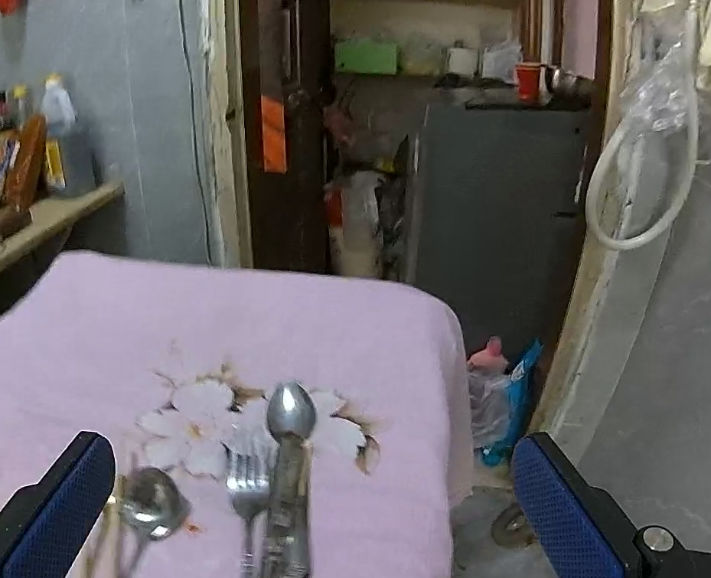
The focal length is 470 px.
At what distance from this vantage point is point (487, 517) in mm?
1018

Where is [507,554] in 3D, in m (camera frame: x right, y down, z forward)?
(0.365, 0.606, 0.925)

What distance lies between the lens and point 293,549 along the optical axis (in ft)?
0.786

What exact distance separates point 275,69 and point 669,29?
1230 millimetres

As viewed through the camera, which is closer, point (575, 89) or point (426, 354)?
point (426, 354)

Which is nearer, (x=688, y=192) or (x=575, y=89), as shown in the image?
(x=688, y=192)

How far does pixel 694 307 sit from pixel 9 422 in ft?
2.900

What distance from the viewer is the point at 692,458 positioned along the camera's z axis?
0.534 metres

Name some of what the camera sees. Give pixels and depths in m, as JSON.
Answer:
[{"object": "counter", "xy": [60, 217], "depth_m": 0.696}, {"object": "open doorway", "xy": [428, 53], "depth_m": 1.786}]

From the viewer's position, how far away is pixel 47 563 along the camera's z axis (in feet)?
0.203

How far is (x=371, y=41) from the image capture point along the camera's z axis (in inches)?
66.74

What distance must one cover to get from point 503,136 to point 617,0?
1.604 feet

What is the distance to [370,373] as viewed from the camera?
1.275ft

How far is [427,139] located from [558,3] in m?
1.001

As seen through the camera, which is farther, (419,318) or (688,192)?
(688,192)

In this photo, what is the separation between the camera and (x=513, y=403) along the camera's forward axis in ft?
3.699

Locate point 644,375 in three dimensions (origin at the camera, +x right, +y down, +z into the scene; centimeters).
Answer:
(54.6, 15.5, 75.1)

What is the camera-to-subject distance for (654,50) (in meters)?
0.577
